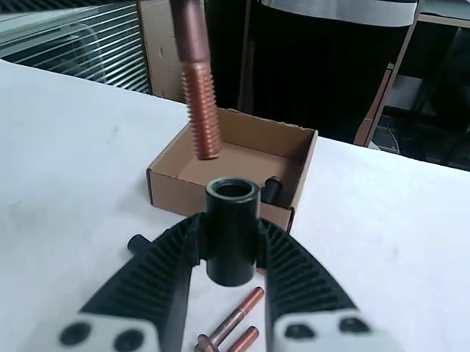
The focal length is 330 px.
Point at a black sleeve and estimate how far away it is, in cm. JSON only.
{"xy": [233, 220], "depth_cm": 12.4}
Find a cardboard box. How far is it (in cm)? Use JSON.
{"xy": [183, 187], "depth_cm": 32.8}
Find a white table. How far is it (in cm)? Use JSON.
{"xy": [66, 183], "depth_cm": 38.0}
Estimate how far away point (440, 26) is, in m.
1.457
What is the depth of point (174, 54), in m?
1.259
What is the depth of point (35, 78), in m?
0.585
